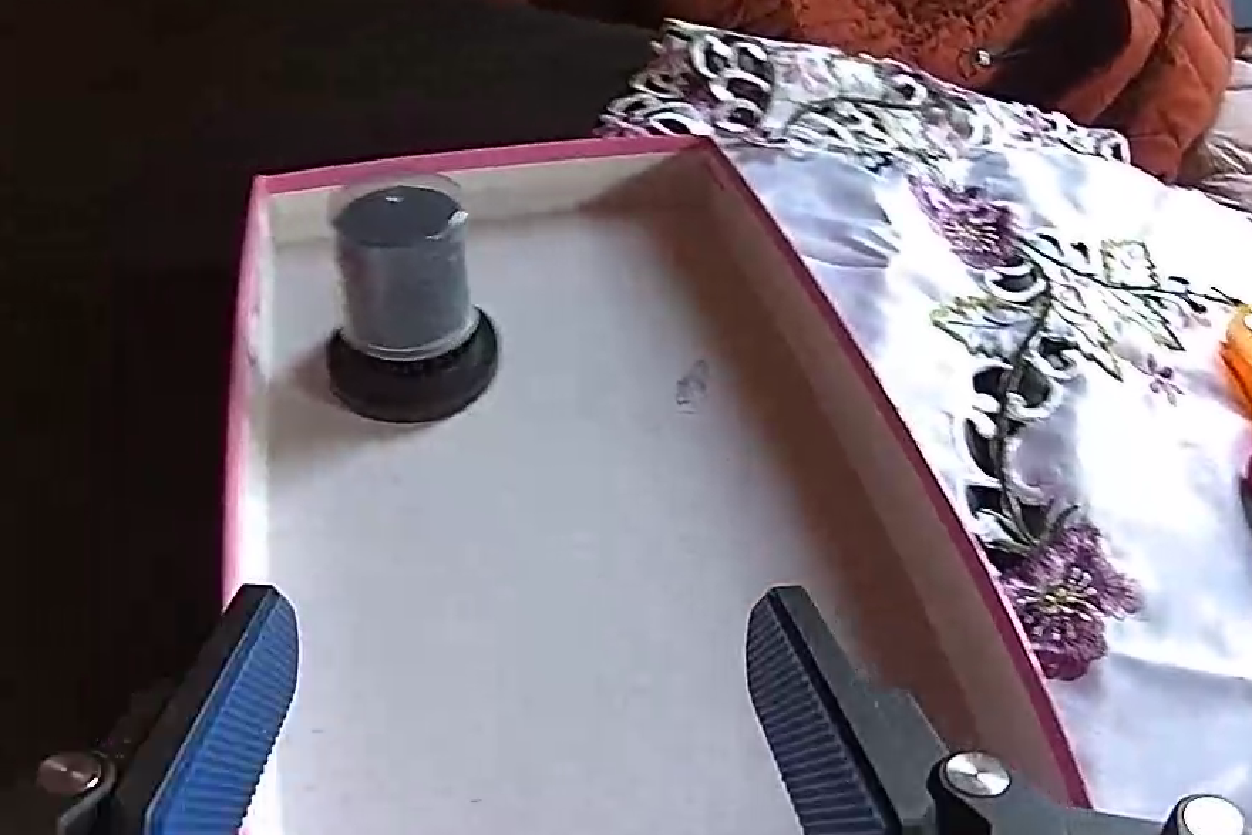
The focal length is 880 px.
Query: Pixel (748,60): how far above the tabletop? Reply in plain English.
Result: Measured up from the tabletop, pixel (748,60) is at 17 millimetres.
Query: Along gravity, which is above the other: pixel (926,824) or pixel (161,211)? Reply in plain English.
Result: The one that's higher is pixel (926,824).
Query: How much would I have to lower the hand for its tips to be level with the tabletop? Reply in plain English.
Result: The tool tip's height over the tabletop is 93 millimetres.
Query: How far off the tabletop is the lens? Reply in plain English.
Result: The lens's height over the tabletop is 210 millimetres.
